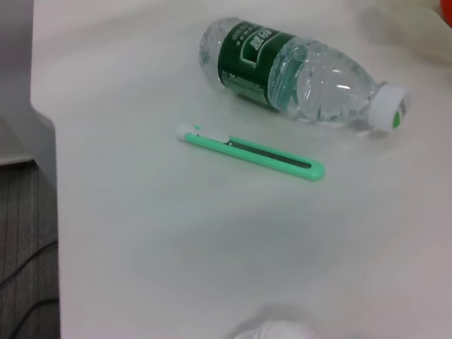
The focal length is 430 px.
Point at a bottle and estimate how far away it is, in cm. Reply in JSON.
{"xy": [300, 77], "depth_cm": 32.5}
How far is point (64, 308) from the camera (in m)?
0.27
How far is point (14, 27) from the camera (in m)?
0.77
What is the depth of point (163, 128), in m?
0.38
